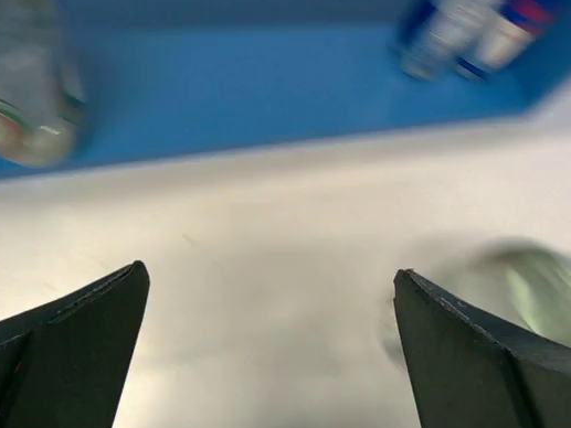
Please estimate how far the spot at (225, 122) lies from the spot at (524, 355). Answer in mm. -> 276 mm
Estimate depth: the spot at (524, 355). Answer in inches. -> 2.9 in
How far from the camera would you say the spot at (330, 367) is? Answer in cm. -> 27.9 cm
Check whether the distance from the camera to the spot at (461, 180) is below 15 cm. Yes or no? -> no
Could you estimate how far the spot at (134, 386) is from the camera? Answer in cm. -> 24.9 cm
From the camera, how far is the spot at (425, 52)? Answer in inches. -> 13.8 in
